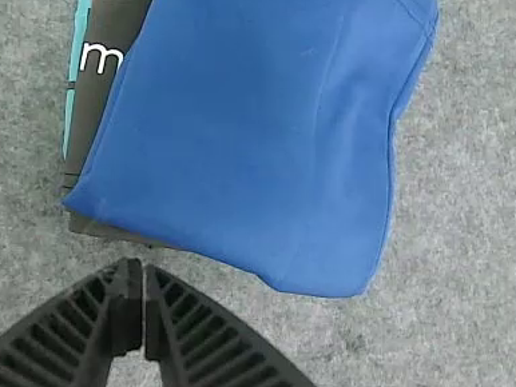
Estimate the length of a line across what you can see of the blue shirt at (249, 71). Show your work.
Actual size ≈ 13.1 cm
Opposite edges: (143, 28), (394, 131)
Apparent size = √((394 − 143)² + (131 − 28)²) = 271 px
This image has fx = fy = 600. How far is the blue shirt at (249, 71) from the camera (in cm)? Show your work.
Depth = focal length × actual size / apparent size = 600 × 13.1 / 271 = 29.0 cm
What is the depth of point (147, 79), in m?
0.261
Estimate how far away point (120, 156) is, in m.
0.256
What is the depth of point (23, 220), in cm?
30.4
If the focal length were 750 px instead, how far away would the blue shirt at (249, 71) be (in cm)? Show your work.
Depth = focal length × actual size / apparent size = 750 × 13.1 / 271 = 36.3 cm
